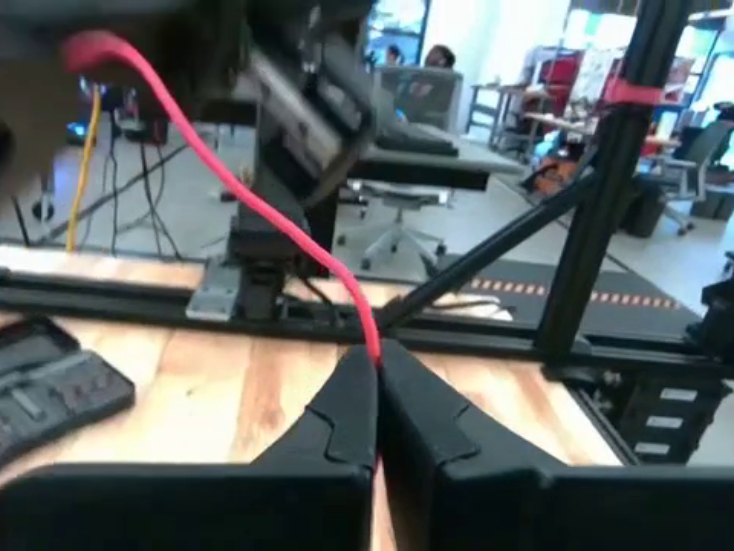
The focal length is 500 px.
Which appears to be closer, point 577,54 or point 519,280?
point 519,280

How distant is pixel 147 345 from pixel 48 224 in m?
2.586

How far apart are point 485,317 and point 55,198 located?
301.7 centimetres

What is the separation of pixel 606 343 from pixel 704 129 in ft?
15.822

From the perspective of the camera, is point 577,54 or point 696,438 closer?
point 696,438

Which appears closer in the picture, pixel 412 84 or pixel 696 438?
pixel 696 438

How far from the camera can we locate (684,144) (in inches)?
179.85

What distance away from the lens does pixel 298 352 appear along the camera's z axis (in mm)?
561

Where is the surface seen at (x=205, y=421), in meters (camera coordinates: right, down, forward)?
(-0.145, 0.131, 0.434)

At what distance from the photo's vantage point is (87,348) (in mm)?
498

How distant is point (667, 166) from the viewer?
4.348 m

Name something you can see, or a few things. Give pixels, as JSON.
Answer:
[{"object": "red wire", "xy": [266, 207]}]

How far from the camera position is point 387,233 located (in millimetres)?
3013

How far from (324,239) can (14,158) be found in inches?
33.62

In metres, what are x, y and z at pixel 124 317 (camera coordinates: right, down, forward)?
(-0.281, 0.049, 0.551)

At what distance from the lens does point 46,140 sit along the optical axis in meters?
0.127

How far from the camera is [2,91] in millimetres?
113

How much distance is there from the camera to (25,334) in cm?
49.0
